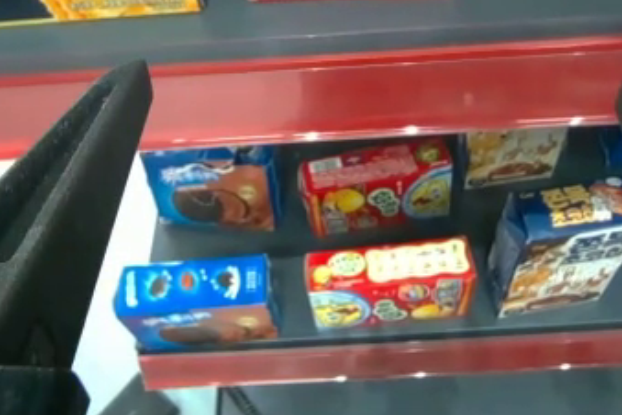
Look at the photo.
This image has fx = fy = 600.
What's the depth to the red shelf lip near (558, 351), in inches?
About 21 in.
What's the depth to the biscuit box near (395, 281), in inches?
About 20 in.
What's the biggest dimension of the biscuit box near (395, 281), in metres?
Looks like 0.14 m.
